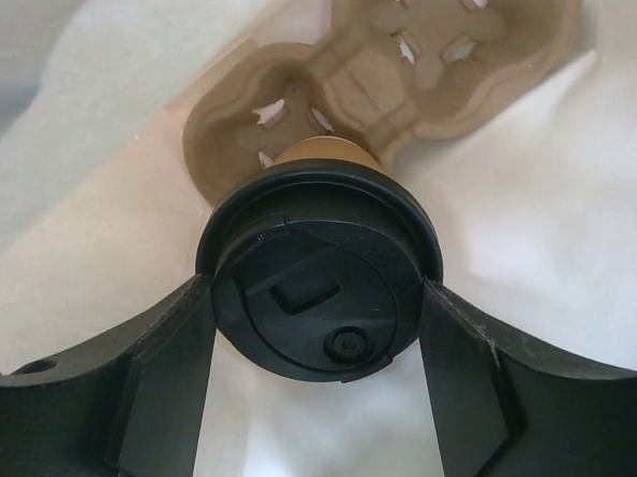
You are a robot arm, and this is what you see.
From where the camera stands, is the spot at [289, 239] or the spot at [508, 375] closer?
Answer:
The spot at [508, 375].
Say the depth of the spot at [140, 397]. [centimetres] Round it. Write numbers in words.
Answer:
Eight centimetres.
How far is it from the spot at [376, 264] over to the spot at [289, 239]? [centimetres] Round it. Write numbers in words.
Answer:
Three centimetres.
